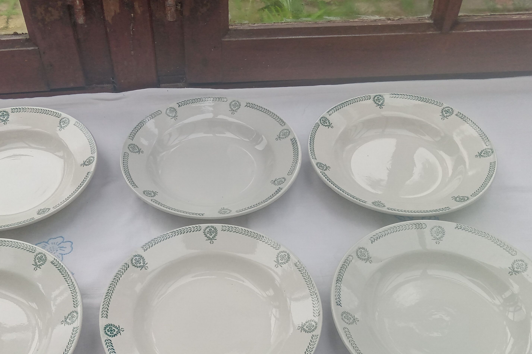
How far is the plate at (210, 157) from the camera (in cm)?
82.2
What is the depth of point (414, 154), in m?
0.797
